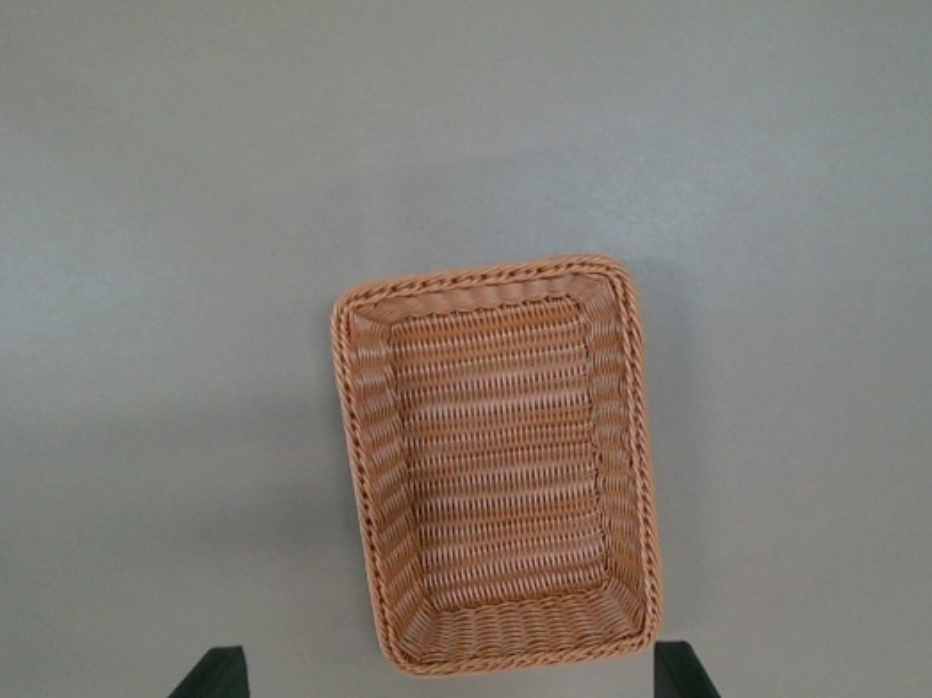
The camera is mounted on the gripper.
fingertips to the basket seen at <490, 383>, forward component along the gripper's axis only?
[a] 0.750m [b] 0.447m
[b] 0.447m
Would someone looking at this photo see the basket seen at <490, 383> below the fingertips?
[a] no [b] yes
[a] no
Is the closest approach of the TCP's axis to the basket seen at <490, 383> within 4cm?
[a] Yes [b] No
[a] Yes
